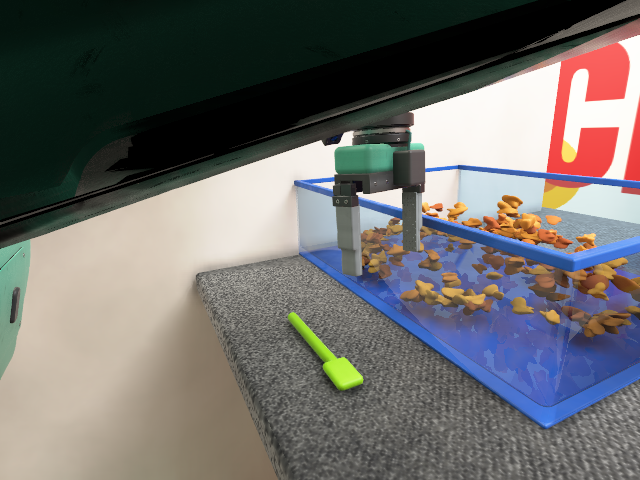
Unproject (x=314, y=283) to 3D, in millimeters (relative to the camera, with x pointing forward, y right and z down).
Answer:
(770, -11, 88)

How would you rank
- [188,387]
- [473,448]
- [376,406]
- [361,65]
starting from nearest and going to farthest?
[361,65] < [473,448] < [376,406] < [188,387]

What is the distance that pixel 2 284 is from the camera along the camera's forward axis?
29.9 cm

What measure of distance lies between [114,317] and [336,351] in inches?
20.63

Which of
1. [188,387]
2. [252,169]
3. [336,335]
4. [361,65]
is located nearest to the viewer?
[361,65]

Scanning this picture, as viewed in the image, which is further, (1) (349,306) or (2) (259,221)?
(2) (259,221)

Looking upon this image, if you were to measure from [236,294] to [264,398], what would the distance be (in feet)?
1.023

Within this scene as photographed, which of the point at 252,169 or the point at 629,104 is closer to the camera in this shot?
the point at 252,169

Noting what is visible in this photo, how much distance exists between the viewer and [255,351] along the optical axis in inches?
21.31

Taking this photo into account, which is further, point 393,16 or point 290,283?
point 290,283

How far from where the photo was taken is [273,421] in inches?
16.16

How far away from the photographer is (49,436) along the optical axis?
31.42 inches

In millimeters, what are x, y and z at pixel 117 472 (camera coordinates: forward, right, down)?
(882, -469, 539)

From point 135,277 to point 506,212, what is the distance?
739 mm

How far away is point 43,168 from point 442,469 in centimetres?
39.9

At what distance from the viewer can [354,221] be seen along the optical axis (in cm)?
37.9

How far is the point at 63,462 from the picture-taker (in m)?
0.823

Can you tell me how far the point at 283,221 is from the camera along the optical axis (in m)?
0.910

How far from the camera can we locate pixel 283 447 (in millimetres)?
377

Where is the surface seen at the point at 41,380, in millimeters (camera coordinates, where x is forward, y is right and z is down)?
(766, -560, 283)

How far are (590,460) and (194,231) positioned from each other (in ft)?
2.425

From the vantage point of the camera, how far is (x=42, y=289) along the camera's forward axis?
0.728 m

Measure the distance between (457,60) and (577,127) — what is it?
191.6 centimetres
